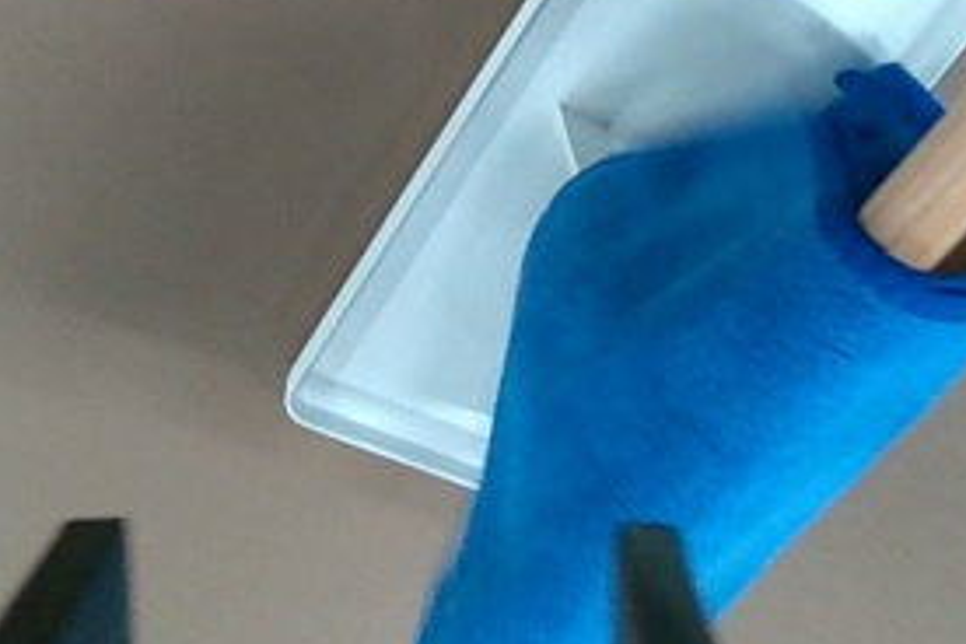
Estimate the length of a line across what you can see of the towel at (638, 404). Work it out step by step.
Real size ~ 15.2 cm
Edges: (427, 618), (935, 106)
Size in pixels = sqrt((935 - 427)**2 + (618 - 106)**2) = 721 px
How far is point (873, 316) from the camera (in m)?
0.23
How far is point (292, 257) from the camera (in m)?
0.38
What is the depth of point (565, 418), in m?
0.27
